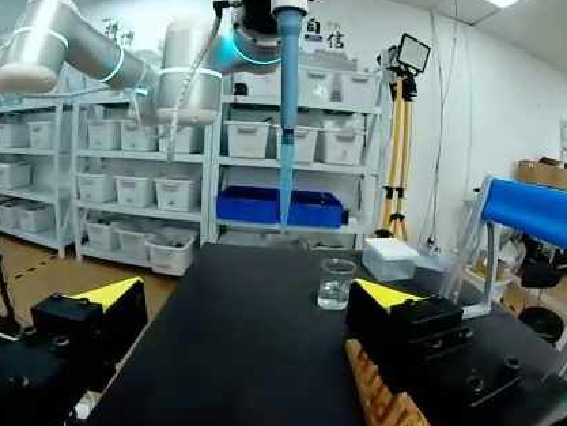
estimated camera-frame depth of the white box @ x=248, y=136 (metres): 1.85
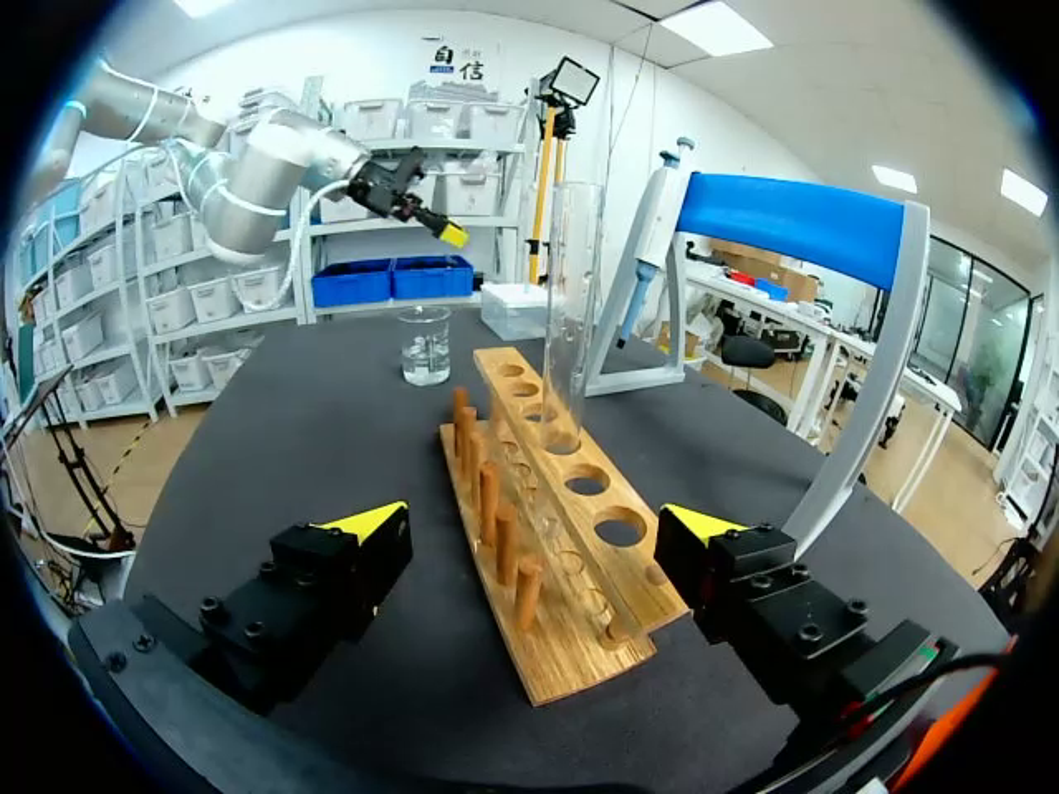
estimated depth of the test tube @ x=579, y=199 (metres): 0.12
